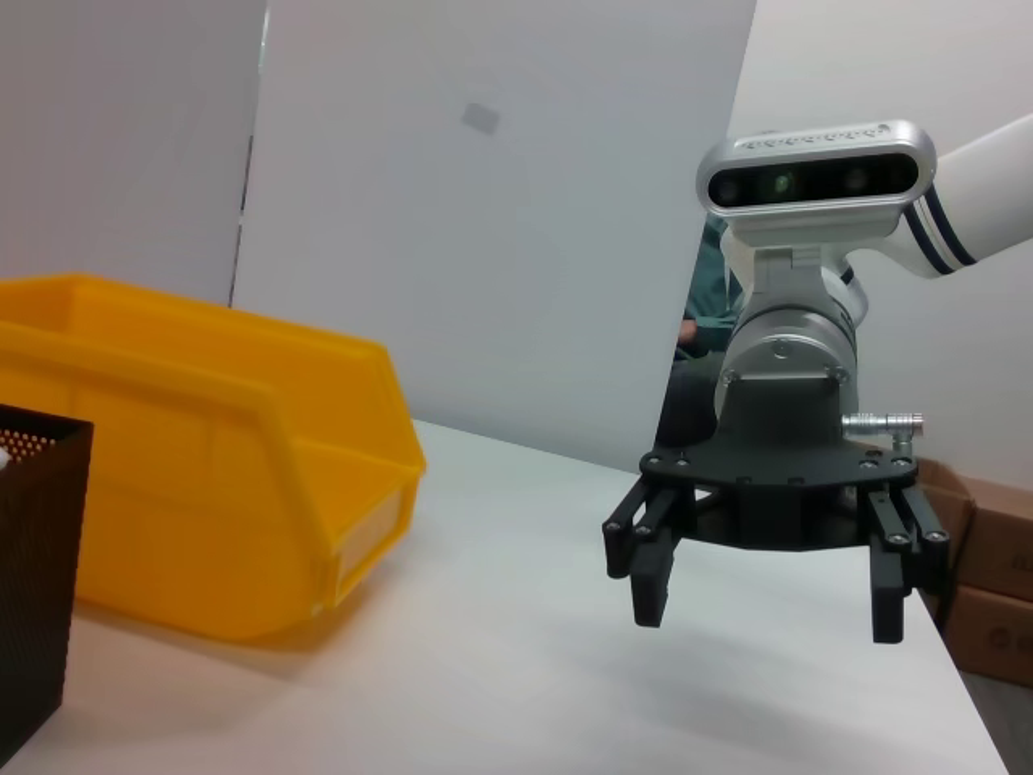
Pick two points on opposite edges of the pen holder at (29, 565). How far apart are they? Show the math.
Physical size ≈ 11.0 cm
Edges: (46, 414), (46, 720)
Size in pixels = 720 − 414 = 306 px
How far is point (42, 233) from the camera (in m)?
0.660
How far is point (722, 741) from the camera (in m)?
0.435
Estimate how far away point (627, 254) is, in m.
0.851
